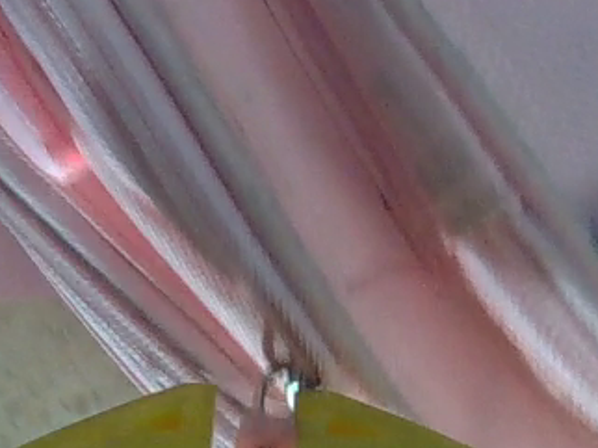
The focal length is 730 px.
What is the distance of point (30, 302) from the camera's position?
17.4cm

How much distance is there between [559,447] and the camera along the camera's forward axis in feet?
0.49

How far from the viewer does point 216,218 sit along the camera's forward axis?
11.0cm

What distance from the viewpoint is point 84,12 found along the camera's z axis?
0.10m

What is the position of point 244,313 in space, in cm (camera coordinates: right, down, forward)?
(-0.8, 1.3, 11.1)

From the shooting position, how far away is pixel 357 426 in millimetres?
81

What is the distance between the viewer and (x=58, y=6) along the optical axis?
10.4 centimetres

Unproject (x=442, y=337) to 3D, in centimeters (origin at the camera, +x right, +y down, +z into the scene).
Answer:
(2.7, 2.1, 14.4)

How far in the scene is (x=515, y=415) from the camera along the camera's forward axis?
0.15 metres

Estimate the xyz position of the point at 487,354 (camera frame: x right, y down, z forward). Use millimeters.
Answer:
(36, 25, 146)

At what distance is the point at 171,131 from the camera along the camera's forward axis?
4.29 inches

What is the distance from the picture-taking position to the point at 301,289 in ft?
0.36
